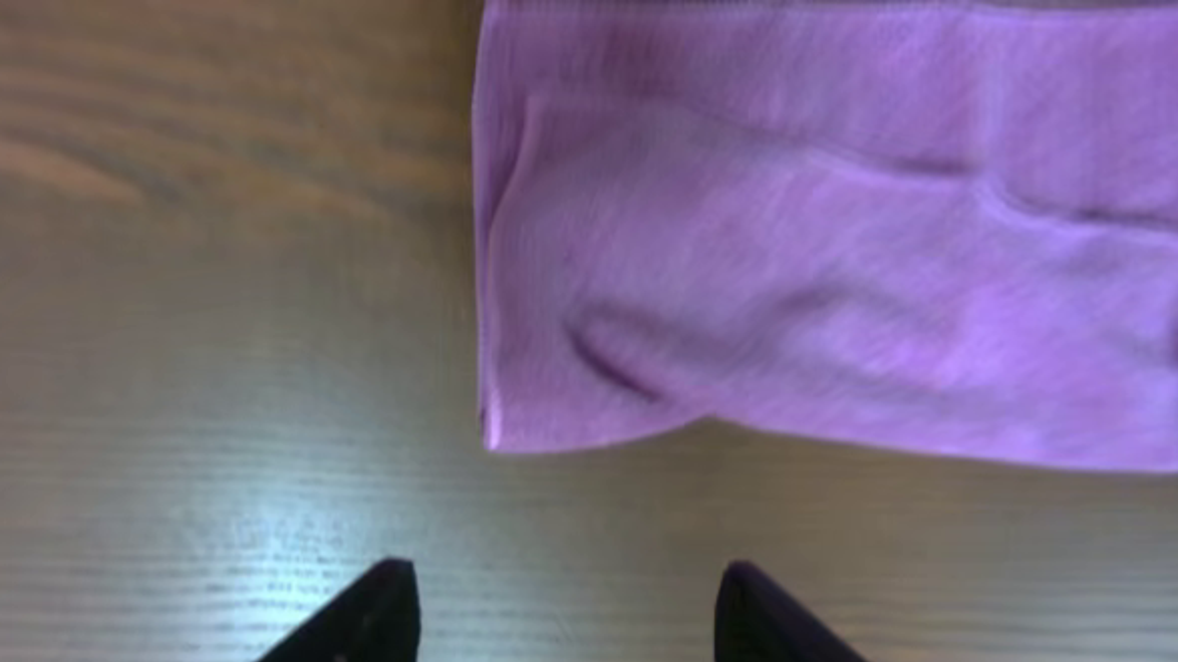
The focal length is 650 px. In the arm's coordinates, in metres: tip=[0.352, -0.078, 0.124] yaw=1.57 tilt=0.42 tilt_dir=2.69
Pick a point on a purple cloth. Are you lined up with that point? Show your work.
Purple cloth: at (839, 207)
Spot straight below the gripper: (492, 449)
Offset right in the image ≈ 0.123 m
Offset up in the image ≈ 0.078 m
Image right, in the arm's axes = (cos(yaw), sin(yaw)) = (cos(1.57), sin(1.57)) = (0.001, 1.000)
Image up, in the arm's axes = (-sin(yaw), cos(yaw)) = (-1.000, 0.001)
Move = offset right × image right + offset up × image up = 0.123 × (0.001, 1.000) + 0.078 × (-1.000, 0.001) = (-0.078, 0.123) m
Goal = tip + move = (0.352, -0.078) + (-0.078, 0.123) = (0.274, 0.045) m
Length of the move = √((-0.078)² + 0.123²) = 0.146 m
Lined up (within 0.02 m)? 0.146 ≥ 0.02, so no
